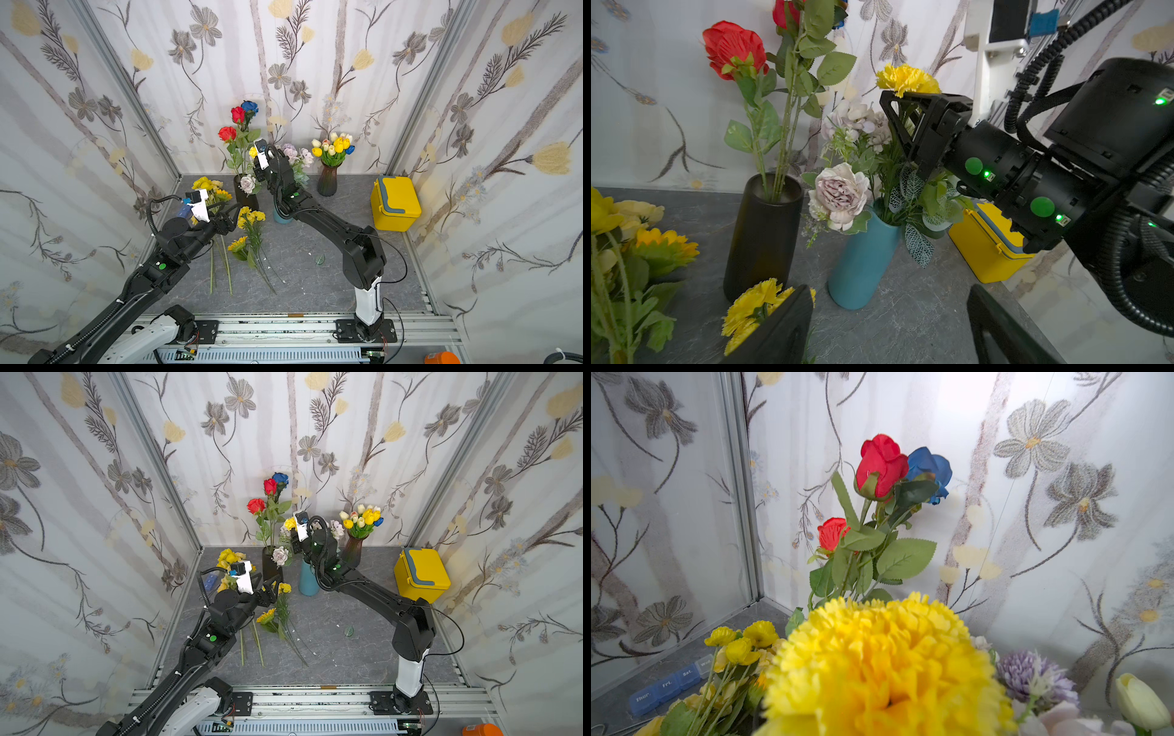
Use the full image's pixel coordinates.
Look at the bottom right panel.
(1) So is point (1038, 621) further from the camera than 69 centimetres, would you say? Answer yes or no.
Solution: no
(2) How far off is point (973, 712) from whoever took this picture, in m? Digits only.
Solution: 0.062
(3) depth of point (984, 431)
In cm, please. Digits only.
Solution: 31.7
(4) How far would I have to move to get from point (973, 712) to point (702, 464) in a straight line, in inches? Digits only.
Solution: 24.8
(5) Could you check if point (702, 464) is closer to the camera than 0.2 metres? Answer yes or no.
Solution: no
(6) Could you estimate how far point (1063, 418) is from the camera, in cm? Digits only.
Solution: 27.9
